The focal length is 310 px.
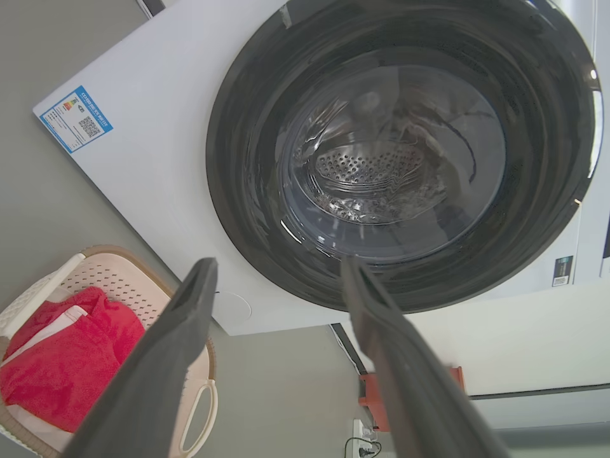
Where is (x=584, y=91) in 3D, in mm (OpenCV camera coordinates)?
(284, -139, 316)

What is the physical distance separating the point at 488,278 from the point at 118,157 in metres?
0.596

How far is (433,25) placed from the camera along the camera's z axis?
30.6 cm

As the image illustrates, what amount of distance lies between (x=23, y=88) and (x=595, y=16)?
2.478 ft

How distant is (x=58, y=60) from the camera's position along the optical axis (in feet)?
1.676

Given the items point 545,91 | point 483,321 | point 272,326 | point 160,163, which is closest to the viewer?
point 545,91

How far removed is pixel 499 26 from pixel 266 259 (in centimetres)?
41.0

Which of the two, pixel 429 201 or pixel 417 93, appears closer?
pixel 417 93

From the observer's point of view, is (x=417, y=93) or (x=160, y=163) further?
(x=160, y=163)

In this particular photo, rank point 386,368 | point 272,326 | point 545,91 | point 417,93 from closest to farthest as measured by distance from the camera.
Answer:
point 386,368 < point 545,91 < point 417,93 < point 272,326

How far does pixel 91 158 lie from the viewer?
470mm

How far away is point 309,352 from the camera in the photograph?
1.138 m

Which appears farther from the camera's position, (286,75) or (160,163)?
(160,163)

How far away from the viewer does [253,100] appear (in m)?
0.365

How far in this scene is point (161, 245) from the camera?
0.573 metres

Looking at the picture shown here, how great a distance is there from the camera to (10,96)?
0.424m

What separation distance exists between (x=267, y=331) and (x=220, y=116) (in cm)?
49.5

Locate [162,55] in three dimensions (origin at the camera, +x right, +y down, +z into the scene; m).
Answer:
(-0.177, -0.215, 0.364)

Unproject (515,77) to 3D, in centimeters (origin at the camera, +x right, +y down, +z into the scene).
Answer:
(22.1, -15.8, 32.7)

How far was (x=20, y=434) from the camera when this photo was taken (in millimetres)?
271

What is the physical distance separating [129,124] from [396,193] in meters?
0.411

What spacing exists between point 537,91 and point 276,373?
0.872 metres

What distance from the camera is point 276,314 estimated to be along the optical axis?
25.96 inches
